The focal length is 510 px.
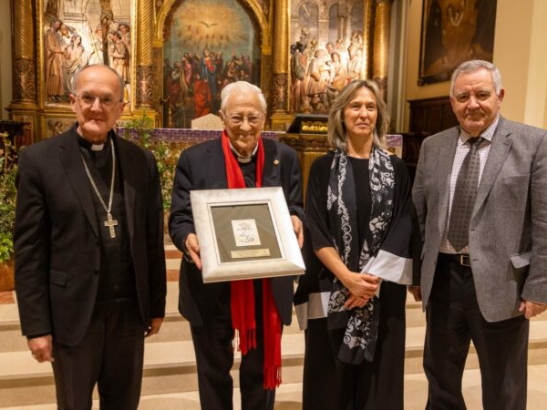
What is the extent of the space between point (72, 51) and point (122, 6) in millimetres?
1270

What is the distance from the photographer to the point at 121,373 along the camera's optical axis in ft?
6.85

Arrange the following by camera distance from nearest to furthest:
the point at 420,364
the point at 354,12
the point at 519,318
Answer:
the point at 519,318
the point at 420,364
the point at 354,12

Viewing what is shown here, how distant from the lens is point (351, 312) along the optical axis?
229 centimetres

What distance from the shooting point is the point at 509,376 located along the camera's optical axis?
2.21 metres

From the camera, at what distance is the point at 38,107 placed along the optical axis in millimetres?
9711

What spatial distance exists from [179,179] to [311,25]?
30.1 ft

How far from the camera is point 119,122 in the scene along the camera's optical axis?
8.88 meters

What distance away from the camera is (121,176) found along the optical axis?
2035 millimetres

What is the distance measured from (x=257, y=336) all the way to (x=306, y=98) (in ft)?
29.2

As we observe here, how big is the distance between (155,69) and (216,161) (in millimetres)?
8511

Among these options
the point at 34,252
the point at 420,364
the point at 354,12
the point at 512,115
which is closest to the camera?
the point at 34,252

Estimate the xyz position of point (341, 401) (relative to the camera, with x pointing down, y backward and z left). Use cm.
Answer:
(92, -238, -32)

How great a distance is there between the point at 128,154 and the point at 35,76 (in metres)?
8.85

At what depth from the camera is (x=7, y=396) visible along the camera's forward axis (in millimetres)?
3183

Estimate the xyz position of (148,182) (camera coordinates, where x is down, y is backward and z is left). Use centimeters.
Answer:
(-9, -211, 52)

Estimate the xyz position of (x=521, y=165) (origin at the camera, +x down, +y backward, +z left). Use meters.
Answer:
(-0.17, -2.10, -1.04)

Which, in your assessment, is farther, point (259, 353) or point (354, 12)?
point (354, 12)

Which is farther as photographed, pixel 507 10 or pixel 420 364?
pixel 507 10

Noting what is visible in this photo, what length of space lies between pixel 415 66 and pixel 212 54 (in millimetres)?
4273

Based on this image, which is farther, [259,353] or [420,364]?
[420,364]

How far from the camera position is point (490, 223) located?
2125 mm

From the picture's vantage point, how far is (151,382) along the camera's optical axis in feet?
11.0
